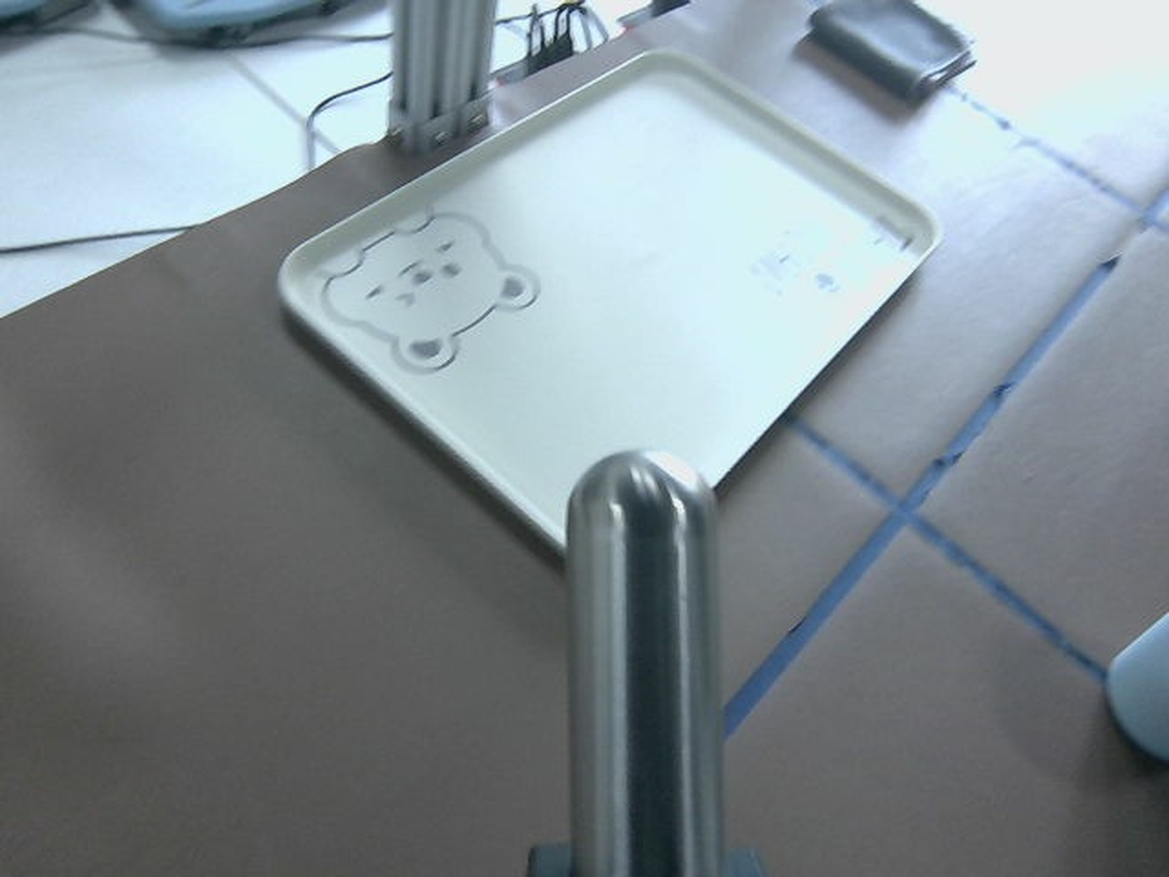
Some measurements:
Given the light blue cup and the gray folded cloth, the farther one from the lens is the gray folded cloth.
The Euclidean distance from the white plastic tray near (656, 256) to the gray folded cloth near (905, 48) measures 32.5 cm.
